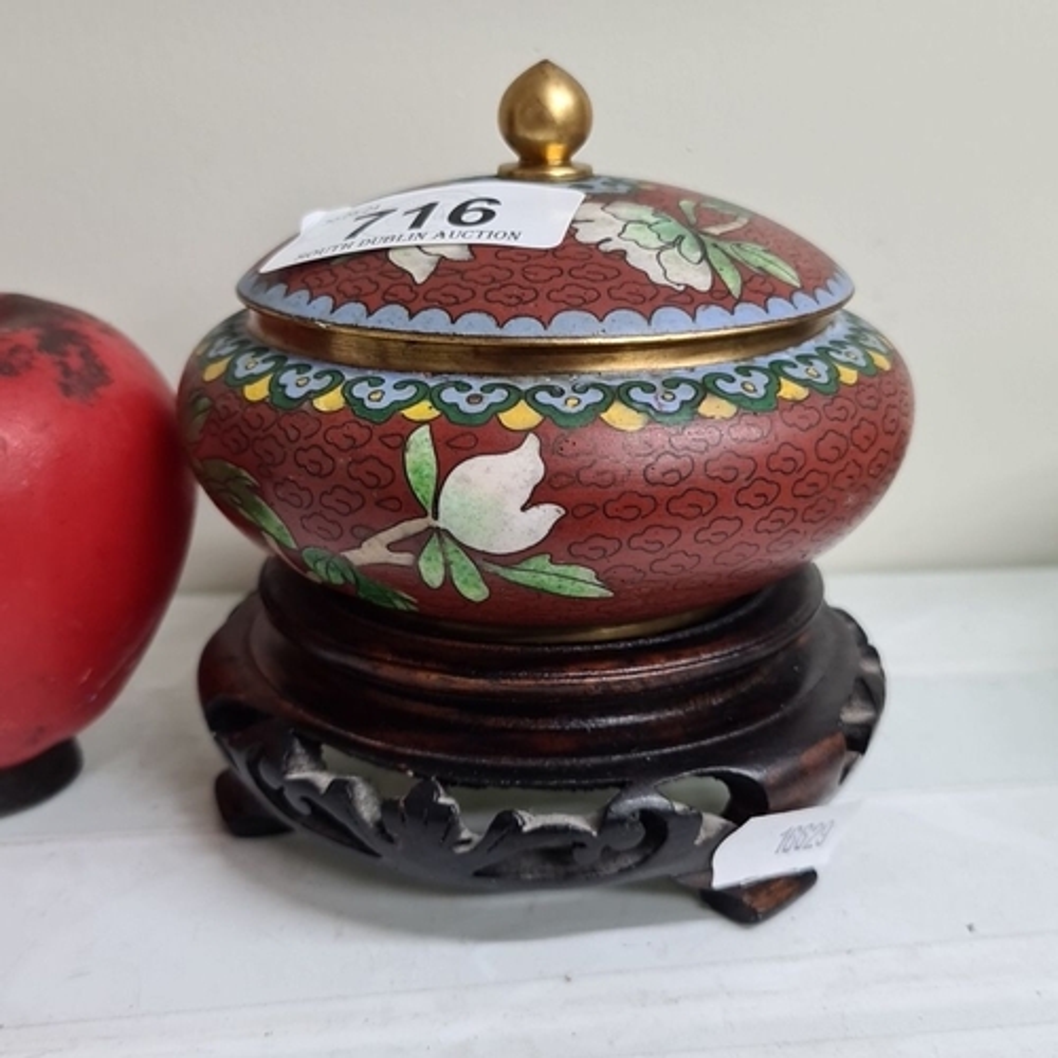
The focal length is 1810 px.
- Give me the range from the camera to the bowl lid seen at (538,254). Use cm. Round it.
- about 32 centimetres
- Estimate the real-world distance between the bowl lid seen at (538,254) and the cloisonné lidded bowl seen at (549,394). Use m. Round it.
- about 0.03 metres
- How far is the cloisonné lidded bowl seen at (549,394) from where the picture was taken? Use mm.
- about 308 millimetres
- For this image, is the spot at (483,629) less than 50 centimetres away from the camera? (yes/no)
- yes
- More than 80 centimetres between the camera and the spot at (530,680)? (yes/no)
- no
